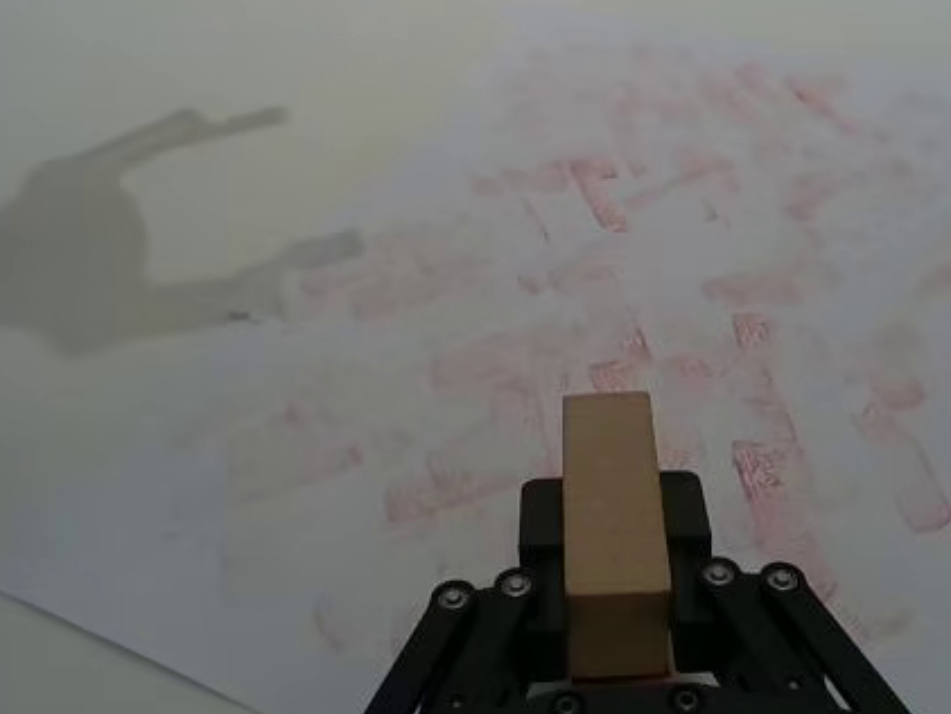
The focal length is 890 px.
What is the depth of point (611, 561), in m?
0.14
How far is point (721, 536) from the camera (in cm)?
18.8
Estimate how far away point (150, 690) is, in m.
0.16
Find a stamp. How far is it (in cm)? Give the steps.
Pixel: (611, 502)
Edges: (564, 538), (668, 534)
Apparent span = √((668 − 564)² + (538 − 534)²) = 104 px
Physical span ≈ 1.7 cm
Distance from the camera = focal length × physical span ÷ apparent span = 890 × 1.7 ÷ 104 = 14.5 cm
